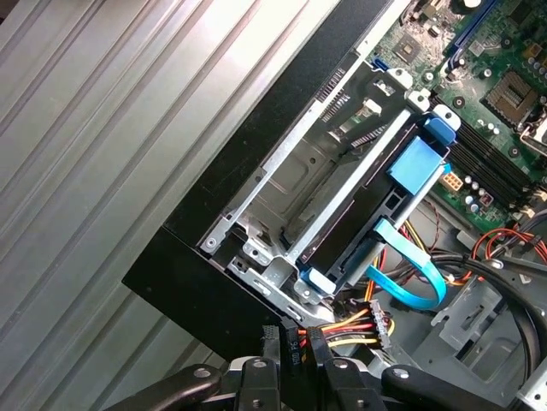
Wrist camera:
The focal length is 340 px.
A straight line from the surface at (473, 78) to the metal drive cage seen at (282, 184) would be 21.3 cm long.
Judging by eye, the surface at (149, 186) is 33.4 cm from the camera.
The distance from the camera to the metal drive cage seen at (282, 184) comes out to 33.6 cm.
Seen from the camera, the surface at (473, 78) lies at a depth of 32.5 cm.
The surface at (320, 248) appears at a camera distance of 18.9 cm.
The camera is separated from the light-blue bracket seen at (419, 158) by 18.4 cm.
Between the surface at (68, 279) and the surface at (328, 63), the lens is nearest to the surface at (328, 63).
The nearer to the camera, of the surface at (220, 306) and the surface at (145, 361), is the surface at (220, 306).
